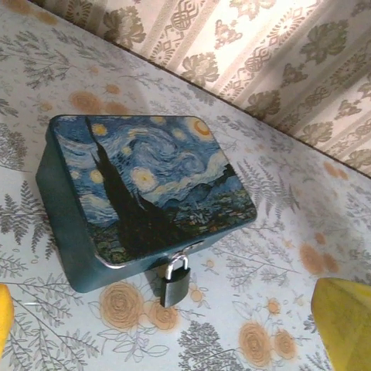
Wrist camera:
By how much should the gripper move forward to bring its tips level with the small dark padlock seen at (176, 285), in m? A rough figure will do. Approximately 0.13 m.
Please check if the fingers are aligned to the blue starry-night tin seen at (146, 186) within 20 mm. no
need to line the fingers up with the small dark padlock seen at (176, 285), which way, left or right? From what I can see, right.
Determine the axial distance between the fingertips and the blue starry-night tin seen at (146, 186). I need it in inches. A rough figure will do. Close to 6 in.
